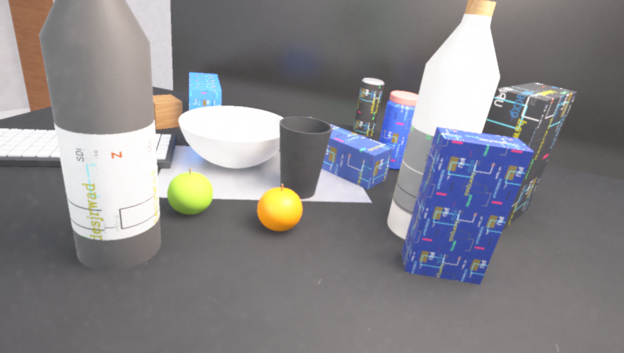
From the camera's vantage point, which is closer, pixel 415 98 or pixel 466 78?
pixel 466 78

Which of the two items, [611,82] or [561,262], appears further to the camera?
[611,82]

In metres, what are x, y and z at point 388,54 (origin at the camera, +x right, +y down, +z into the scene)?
(0.217, -0.348, 1.075)

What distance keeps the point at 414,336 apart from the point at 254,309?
16.2cm

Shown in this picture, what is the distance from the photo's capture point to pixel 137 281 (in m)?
0.397

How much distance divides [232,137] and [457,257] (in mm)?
488

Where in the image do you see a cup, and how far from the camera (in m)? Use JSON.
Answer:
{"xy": [302, 153], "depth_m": 0.556}

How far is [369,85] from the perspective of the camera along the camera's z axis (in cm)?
86.6

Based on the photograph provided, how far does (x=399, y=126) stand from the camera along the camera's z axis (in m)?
0.712

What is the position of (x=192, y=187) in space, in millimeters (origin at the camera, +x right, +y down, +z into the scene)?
(-156, 14, 494)

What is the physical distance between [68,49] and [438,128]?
0.361 meters

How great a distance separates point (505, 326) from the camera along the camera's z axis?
0.405 m

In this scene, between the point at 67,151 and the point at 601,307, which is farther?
the point at 601,307

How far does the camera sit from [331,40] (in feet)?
3.609

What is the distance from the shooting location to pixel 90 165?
13.86 inches

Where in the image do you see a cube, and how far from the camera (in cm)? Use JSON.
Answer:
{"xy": [167, 111], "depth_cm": 79.1}

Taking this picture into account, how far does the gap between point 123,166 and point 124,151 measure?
0.052 ft

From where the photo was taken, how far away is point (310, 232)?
519 mm

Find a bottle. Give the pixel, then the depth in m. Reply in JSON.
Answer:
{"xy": [447, 101], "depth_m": 0.446}

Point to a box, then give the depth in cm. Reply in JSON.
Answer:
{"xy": [463, 204], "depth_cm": 42.0}

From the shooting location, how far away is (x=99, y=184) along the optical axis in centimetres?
36.1
